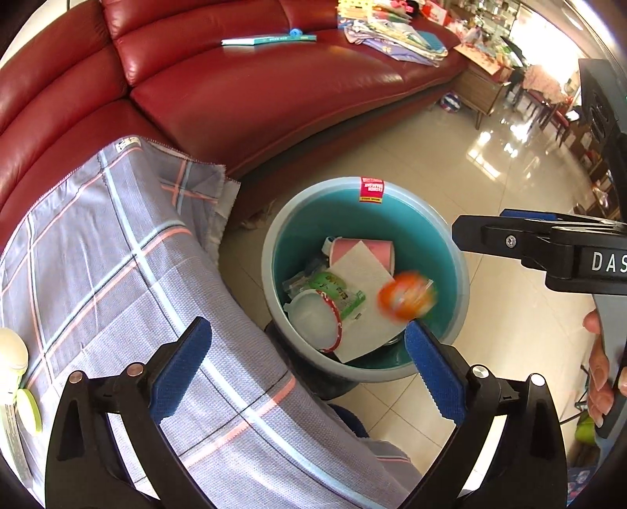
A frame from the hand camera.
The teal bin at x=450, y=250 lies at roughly 26 cm from the camera.
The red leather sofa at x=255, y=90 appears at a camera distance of 42 cm.
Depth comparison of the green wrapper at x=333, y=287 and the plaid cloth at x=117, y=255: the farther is the green wrapper.
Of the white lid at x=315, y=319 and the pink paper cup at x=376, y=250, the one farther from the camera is the pink paper cup.
